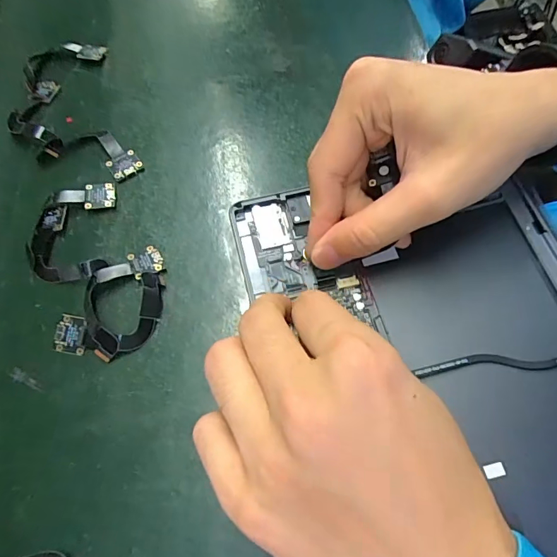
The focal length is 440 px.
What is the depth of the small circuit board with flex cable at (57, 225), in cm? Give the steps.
Opposite edges: (90, 184), (47, 282)
True size ≈ 6.8 cm
Size in pixels = √((90 − 47)² + (282 − 184)²) = 107 px
Distance from the camera = focal length × true size ÷ size in pixels = 440 × 6.8 ÷ 107 = 28.0 cm
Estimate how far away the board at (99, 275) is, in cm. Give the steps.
Opposite edges: (105, 261), (105, 362)
True size ≈ 5.9 cm
Size in pixels = 362 − 261 = 101 px
Distance from the camera = focal length × true size ÷ size in pixels = 440 × 5.9 ÷ 101 = 25.7 cm
